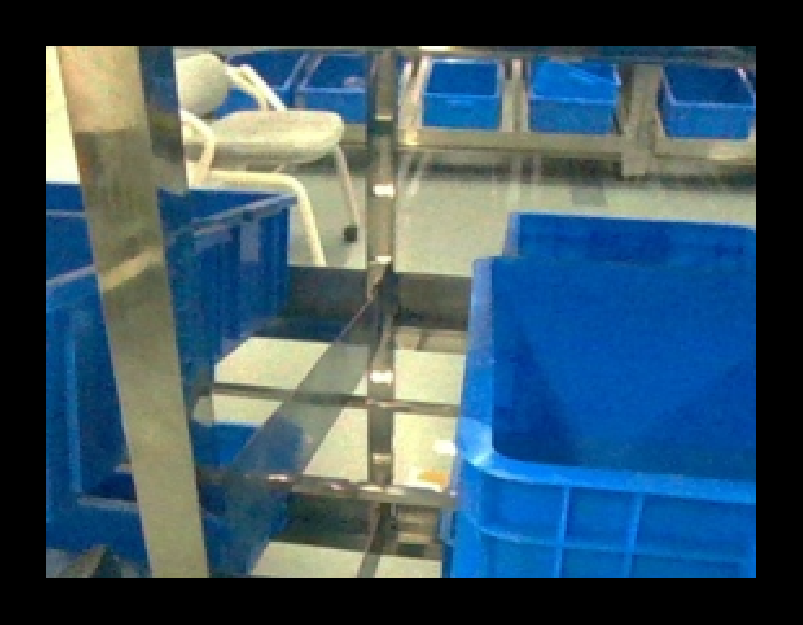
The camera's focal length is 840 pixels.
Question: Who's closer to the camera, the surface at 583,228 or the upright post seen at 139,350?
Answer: The upright post seen at 139,350

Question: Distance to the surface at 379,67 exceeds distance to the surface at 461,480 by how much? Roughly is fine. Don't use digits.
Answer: Seventy-two centimetres

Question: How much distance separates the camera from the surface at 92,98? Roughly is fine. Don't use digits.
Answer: Thirty-six centimetres

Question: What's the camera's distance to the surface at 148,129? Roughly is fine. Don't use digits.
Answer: Thirty-seven centimetres

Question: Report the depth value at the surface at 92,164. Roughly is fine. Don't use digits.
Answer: Thirty-seven centimetres

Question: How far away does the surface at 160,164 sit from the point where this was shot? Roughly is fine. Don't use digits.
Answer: Thirty-eight centimetres

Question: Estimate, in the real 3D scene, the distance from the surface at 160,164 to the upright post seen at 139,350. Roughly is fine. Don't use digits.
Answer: Nine centimetres

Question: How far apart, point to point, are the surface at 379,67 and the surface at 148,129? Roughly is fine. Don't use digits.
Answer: Seventy-two centimetres

